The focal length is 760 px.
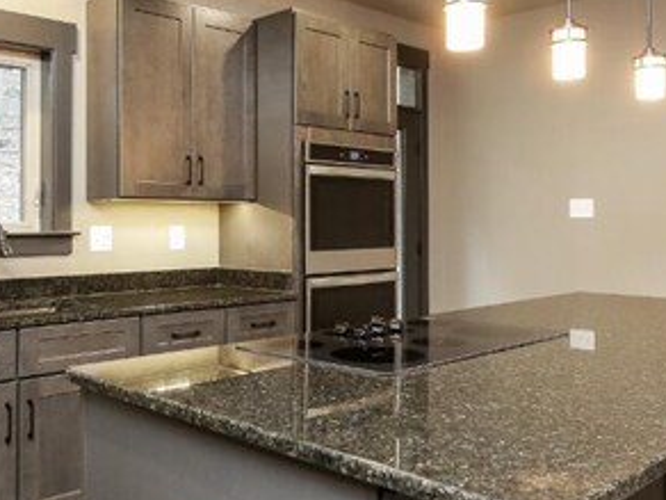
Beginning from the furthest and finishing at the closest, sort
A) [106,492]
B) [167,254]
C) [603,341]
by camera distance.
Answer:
[167,254], [603,341], [106,492]

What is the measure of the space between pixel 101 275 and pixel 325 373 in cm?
202

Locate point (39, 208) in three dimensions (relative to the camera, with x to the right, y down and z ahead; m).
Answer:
(-1.29, -0.18, 3.27)

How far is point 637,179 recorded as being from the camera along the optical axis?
4.52 metres

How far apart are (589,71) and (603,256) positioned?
1.13 meters

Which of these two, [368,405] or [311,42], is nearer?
[368,405]

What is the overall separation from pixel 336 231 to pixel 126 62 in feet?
4.16

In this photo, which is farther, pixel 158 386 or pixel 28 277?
pixel 28 277

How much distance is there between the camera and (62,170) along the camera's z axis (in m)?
3.27

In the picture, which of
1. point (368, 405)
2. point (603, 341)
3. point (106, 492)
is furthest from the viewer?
point (603, 341)

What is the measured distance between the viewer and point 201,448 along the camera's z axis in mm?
1437

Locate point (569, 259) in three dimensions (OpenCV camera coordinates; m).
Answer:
(1.46, 0.05, 4.82)

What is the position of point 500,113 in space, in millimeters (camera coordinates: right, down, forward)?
(1111, -918, 5081)

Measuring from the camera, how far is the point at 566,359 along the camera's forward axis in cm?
190

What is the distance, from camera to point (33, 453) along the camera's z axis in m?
2.71

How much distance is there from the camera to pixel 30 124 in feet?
10.6

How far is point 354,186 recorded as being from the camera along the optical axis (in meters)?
3.83

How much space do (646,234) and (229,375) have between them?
353 centimetres

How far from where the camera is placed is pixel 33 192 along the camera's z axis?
326 cm

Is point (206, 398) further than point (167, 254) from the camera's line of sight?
No

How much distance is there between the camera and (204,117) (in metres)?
3.50

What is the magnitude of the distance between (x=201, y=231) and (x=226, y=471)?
2587mm

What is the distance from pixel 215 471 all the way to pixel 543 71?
13.5ft
